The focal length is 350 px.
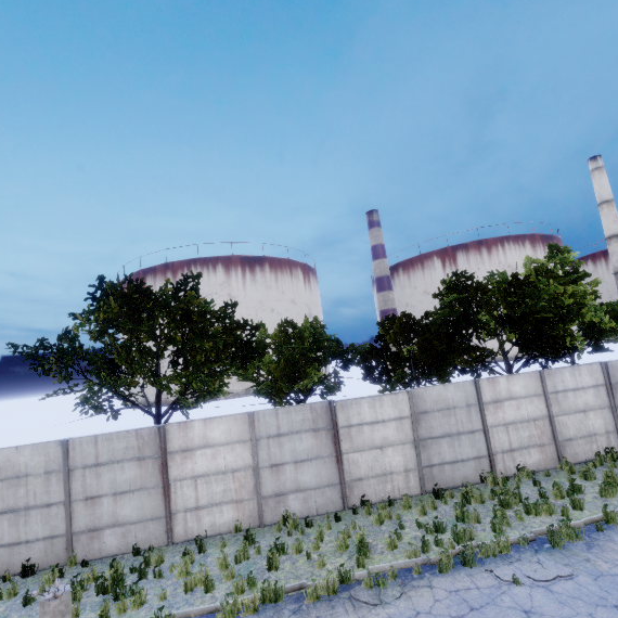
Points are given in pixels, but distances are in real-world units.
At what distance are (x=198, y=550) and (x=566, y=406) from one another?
1449 centimetres

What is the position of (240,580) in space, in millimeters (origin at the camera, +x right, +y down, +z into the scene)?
(-1645, 6468, 8025)

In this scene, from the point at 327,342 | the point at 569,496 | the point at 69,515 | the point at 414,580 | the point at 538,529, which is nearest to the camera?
the point at 414,580

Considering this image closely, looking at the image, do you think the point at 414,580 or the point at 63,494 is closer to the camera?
the point at 414,580

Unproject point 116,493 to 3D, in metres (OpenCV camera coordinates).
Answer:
(-6.09, 5.88, 10.63)

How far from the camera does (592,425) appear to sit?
14.1m

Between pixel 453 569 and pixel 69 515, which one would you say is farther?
pixel 69 515

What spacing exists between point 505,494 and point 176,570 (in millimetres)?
10263

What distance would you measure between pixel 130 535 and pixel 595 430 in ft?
57.6

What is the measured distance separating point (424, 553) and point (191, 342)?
996 cm

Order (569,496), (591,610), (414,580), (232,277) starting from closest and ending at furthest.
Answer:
1. (591,610)
2. (414,580)
3. (569,496)
4. (232,277)

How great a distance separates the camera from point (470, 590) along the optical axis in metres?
7.32

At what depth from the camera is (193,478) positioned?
36.7ft

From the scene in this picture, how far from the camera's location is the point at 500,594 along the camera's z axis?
7100 millimetres

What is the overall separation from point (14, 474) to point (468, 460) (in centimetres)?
1519

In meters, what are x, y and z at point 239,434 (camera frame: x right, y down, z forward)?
(-2.41, 4.33, 11.68)

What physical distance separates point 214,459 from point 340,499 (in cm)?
458

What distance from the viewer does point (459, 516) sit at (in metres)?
10.3

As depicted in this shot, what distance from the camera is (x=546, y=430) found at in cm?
1374

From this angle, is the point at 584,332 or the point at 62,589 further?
the point at 584,332

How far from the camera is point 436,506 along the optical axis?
11099 mm

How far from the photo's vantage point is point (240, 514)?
36.9ft

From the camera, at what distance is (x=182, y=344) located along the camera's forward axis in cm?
1229
